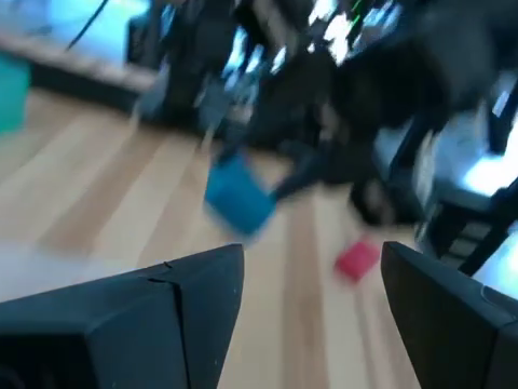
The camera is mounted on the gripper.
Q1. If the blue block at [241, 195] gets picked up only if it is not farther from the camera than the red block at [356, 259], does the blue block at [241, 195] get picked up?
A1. yes

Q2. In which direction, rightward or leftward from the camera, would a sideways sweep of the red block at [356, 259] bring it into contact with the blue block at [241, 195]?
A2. leftward

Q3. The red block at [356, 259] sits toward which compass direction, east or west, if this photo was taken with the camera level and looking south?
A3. west

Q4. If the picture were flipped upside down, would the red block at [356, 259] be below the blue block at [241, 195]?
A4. no

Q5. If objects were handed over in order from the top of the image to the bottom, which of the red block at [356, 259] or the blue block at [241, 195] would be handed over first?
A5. the blue block

